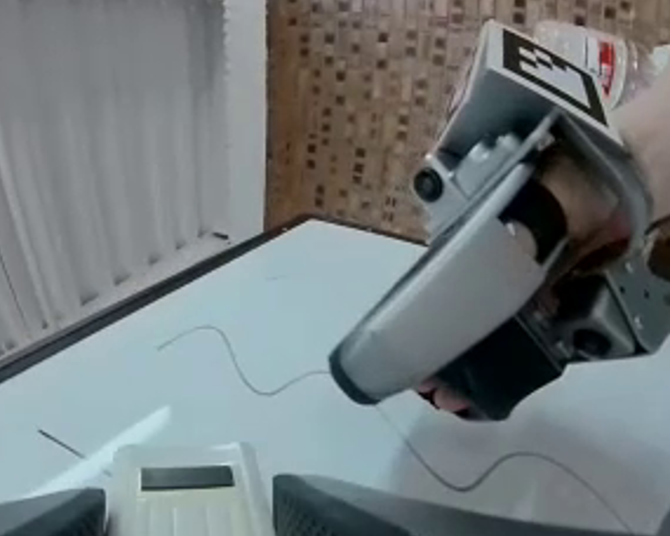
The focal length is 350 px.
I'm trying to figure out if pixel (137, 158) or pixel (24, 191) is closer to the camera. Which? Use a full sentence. For pixel (137, 158) versus pixel (24, 191), closer to the camera is pixel (24, 191).
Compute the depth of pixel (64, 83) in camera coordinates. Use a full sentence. Judging by eye, pixel (64, 83) is 1.26m from the camera.
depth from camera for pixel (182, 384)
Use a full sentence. Pixel (182, 384) sits 0.22m from the camera.
